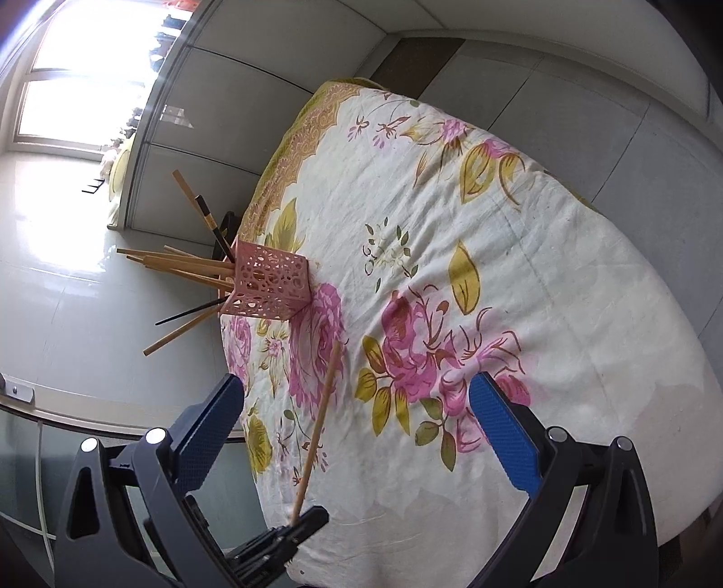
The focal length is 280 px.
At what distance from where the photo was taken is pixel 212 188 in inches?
37.95

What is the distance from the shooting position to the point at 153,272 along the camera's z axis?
2.788ft

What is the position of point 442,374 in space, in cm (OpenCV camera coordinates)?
(6.0, 5.3, 18.5)

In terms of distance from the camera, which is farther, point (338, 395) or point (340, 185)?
point (340, 185)

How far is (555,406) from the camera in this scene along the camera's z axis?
0.388ft

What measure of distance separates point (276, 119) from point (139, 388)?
101.4 centimetres

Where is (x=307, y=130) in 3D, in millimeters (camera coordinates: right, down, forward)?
(-92, -311, 440)

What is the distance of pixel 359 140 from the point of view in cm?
31.3

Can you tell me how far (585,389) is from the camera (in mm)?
106

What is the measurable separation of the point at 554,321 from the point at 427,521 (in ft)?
0.567

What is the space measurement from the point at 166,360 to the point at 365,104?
0.812 meters

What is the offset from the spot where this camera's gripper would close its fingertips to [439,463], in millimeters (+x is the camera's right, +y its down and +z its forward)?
(58, 81, 40)

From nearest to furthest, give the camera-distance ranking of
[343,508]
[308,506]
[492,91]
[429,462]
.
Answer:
[429,462], [343,508], [308,506], [492,91]

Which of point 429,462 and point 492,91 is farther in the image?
point 492,91

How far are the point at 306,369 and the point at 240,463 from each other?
0.494 meters

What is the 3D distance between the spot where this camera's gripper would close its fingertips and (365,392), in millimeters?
122

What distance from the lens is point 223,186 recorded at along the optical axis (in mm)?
977

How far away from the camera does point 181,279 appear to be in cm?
91.9

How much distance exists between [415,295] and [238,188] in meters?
1.066

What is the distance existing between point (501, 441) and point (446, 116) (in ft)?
0.857

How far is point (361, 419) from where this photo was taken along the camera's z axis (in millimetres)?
239

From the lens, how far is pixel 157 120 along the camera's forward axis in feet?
2.144

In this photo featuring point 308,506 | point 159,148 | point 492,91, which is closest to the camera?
point 308,506

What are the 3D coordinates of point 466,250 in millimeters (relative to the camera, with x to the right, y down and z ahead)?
(77, -34, 183)

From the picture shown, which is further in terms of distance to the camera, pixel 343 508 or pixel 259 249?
pixel 259 249

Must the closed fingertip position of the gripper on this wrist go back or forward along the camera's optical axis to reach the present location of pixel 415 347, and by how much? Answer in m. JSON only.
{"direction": "forward", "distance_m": 0.079}

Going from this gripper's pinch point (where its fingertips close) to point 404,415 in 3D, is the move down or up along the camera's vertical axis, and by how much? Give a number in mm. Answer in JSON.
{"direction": "down", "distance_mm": 55}
